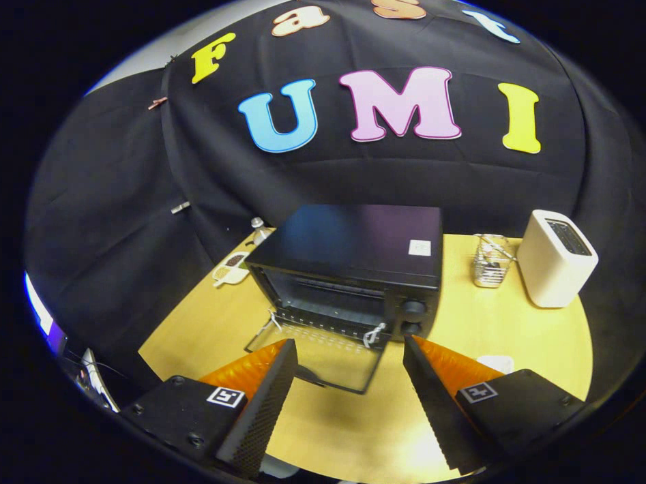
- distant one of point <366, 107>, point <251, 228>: point <251, 228>
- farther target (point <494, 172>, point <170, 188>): point <170, 188>
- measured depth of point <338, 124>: 643 mm
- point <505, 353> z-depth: 250 mm
